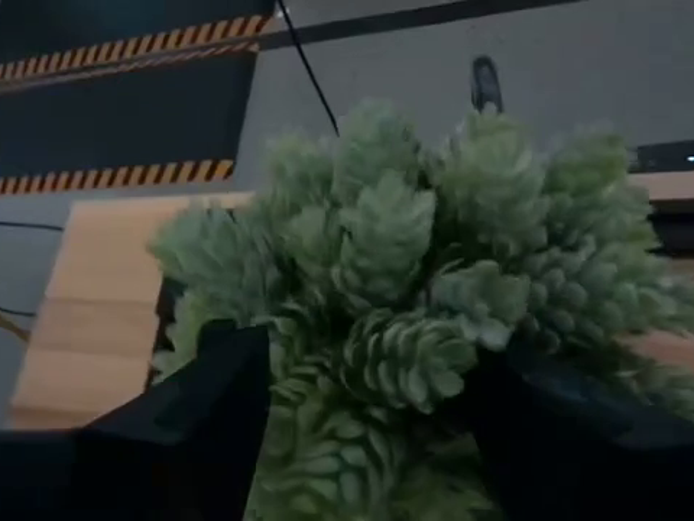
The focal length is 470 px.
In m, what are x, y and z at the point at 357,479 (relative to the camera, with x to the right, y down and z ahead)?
(0.002, 0.041, 0.088)

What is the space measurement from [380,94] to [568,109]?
482 mm

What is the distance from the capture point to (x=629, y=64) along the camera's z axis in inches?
45.33

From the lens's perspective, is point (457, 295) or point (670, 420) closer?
point (670, 420)

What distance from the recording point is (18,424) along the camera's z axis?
0.898 ft

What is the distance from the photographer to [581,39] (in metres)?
1.210

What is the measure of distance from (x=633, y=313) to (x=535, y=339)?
0.065ft

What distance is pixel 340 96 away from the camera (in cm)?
135.4

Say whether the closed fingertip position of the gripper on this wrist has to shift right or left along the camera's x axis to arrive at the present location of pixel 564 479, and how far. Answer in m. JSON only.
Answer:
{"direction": "right", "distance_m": 0.025}

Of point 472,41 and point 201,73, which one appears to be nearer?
point 472,41

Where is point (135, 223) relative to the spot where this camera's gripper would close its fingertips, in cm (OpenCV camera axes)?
(-14.0, -4.3, 18.0)

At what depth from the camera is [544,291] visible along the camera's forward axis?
0.307 feet

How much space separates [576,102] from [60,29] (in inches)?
77.31

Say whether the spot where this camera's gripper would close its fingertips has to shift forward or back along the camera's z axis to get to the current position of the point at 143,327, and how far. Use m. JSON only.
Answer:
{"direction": "forward", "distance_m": 0.144}

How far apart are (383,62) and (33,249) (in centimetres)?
126.0

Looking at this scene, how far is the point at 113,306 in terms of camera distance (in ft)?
0.886

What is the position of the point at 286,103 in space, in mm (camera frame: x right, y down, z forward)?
(-181, -470, 1400)

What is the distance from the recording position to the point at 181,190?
139.6 cm

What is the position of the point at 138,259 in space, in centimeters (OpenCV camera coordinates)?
(-12.5, 0.0, 27.5)

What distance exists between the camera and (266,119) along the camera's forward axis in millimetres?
1400

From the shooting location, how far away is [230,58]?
153.1 cm

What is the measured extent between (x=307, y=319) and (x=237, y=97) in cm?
150.0

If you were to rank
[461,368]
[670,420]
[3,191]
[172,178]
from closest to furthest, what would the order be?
[670,420], [461,368], [172,178], [3,191]

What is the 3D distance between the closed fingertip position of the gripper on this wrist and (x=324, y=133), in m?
1.274

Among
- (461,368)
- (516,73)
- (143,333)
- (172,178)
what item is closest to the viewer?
(461,368)

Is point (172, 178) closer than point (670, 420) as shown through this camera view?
No

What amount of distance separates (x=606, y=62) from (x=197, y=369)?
137.3 cm
